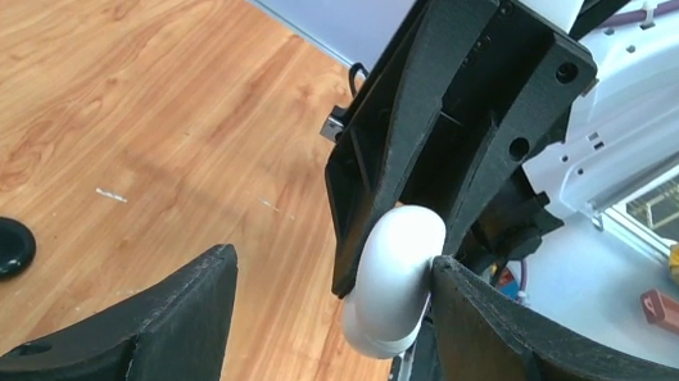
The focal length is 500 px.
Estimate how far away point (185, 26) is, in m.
0.596
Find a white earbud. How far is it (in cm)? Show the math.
Pixel: (384, 308)
Edge pixels: (368, 356), (415, 207)
Apparent size = sqrt((415 - 368)^2 + (356 - 207)^2) = 156 px
True size: about 4.9 cm
Depth = focal length * true size / apparent size = 500 * 4.9 / 156 = 15.7 cm
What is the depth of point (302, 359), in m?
0.428
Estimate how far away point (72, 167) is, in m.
0.424
